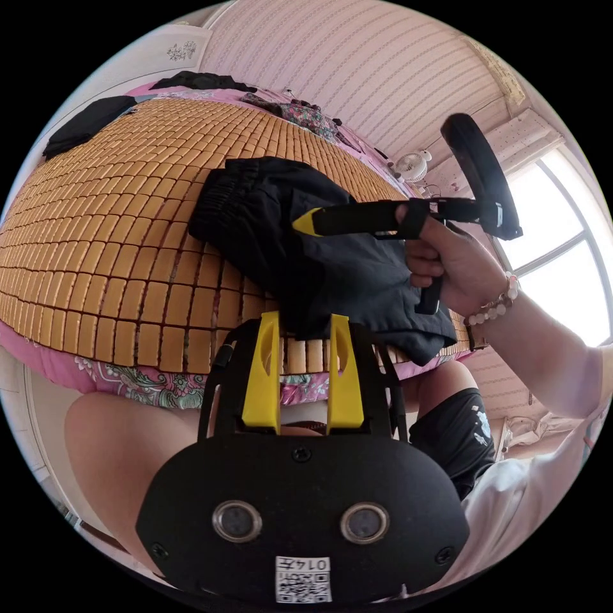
[INFO] camera depth of the spot at [166, 327]: 12.7 cm
[INFO] the spot at [232, 415] distance from lens: 6.0 cm
[INFO] farther from camera (the spot at [177, 227] vs the spot at [398, 324]): the spot at [398, 324]
